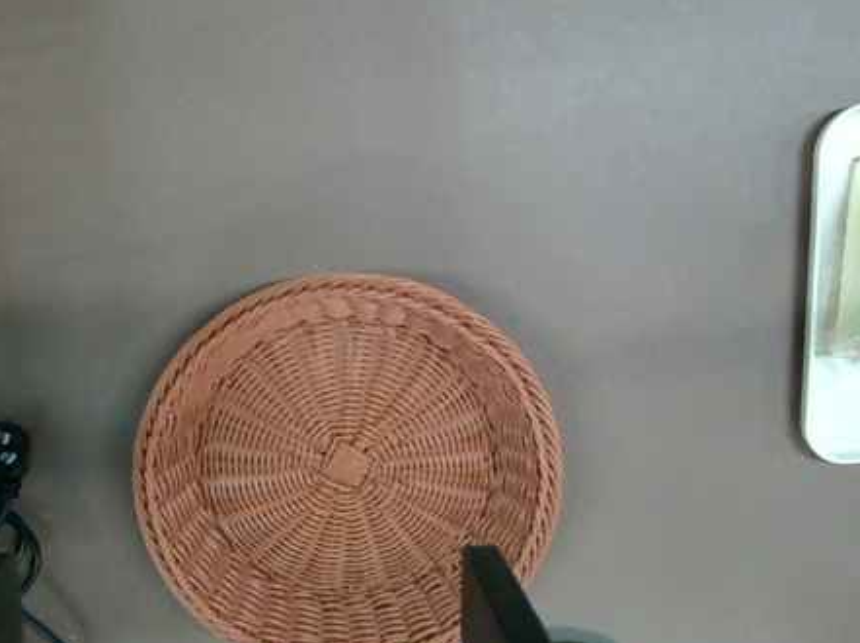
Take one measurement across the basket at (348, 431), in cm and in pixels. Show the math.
Real size ≈ 29.1 cm
Edges: (190, 607), (502, 333)
Size in the image = √((502 - 190)² + (607 - 333)²) = 415 px
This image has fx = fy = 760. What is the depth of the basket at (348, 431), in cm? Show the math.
Distance = focal length · real size / size in the image = 760 · 29.1 / 415 = 53.3 cm
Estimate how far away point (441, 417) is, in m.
0.554
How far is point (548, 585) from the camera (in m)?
0.595
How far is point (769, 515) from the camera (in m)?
0.587
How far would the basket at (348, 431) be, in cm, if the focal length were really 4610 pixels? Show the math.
Distance = focal length · real size / size in the image = 4610 · 29.1 / 415 = 323.3 cm
